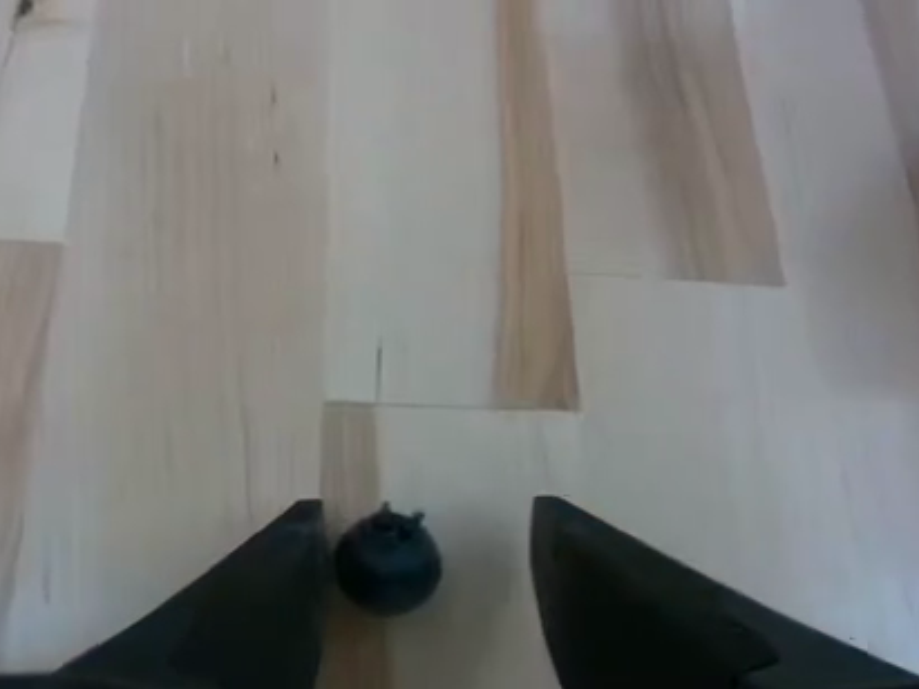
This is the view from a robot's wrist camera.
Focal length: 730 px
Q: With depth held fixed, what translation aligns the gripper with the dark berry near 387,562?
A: Left 6 millimeters; down 0 millimeters.
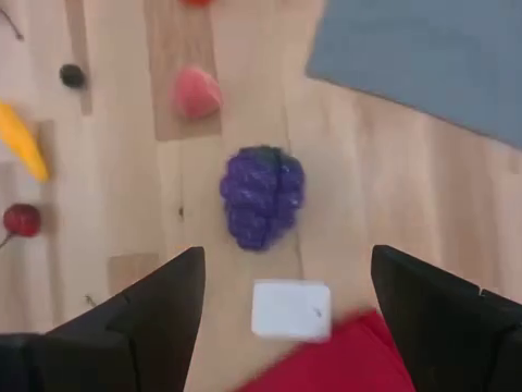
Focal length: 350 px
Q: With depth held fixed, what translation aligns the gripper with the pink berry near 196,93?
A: Left 46 millimeters; up 40 millimeters.
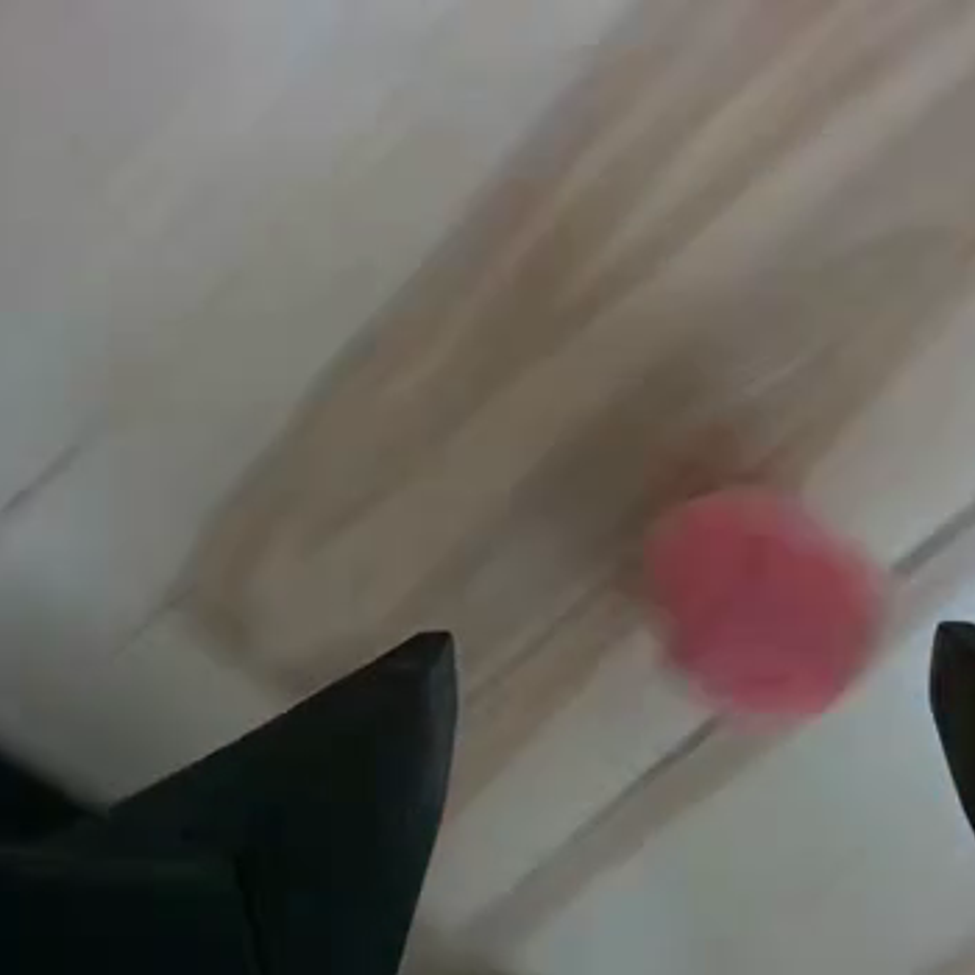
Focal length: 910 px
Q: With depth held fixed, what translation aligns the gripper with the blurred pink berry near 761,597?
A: Right 10 millimeters; up 5 millimeters.
